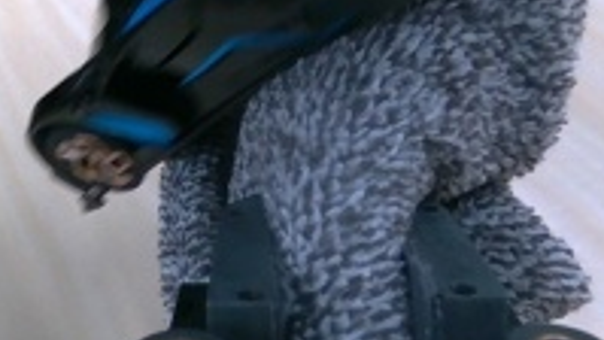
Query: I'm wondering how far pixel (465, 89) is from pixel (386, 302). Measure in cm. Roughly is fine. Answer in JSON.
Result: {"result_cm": 3}
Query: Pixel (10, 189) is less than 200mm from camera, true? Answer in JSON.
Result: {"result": false}
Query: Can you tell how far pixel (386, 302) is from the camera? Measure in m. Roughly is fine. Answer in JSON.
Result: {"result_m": 0.08}
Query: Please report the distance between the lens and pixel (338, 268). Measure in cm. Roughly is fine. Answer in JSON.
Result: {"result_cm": 9}
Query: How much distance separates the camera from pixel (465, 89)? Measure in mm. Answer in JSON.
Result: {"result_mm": 95}
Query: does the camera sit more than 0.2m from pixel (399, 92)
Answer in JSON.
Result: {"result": false}
